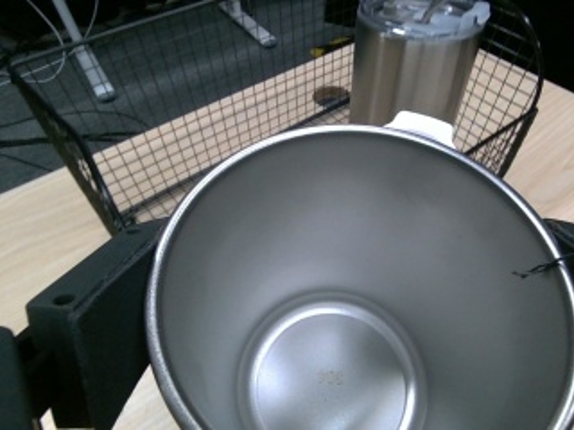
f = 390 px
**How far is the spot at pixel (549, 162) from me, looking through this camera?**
399 mm

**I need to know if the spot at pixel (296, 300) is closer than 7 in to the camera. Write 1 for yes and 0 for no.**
1

